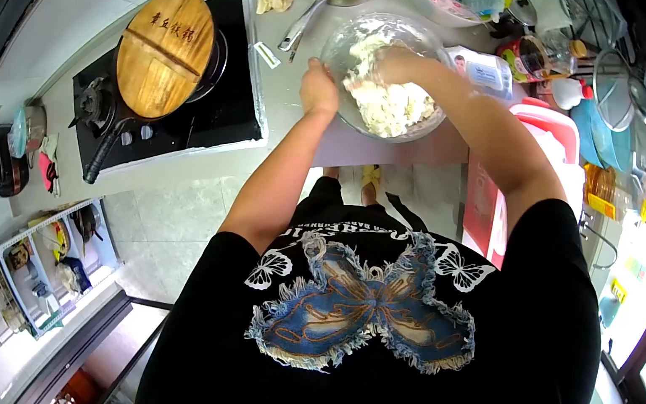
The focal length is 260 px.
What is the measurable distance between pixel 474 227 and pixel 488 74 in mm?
362

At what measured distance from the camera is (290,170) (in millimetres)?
371

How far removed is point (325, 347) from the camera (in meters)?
0.17

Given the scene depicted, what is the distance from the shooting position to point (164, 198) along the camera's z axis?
1539 mm

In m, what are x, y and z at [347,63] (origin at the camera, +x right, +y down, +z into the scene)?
(0.060, -0.312, 0.521)

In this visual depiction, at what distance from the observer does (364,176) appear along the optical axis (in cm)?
134.7

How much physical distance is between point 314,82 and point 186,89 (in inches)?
10.23

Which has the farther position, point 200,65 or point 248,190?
point 200,65

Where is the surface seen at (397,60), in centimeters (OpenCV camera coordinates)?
(11.3, -21.0, 33.2)

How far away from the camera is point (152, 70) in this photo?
427mm

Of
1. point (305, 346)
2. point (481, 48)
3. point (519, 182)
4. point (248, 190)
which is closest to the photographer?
point (305, 346)

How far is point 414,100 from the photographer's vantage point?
1.413 ft

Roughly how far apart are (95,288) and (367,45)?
7.379 ft

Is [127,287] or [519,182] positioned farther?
[127,287]

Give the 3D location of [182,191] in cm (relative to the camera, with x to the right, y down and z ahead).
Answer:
(-92.1, -7.7, 151.8)

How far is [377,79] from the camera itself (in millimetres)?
365

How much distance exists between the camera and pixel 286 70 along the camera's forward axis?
56.0 centimetres

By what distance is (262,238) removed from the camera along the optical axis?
329 millimetres

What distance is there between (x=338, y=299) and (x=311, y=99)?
34.0 centimetres

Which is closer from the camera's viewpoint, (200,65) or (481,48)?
(200,65)

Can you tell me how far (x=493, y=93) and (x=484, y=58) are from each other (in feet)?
0.29

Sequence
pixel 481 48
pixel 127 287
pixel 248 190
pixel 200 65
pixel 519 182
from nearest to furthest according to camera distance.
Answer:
pixel 519 182
pixel 248 190
pixel 200 65
pixel 481 48
pixel 127 287

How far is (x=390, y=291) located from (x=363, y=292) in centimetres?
2.6
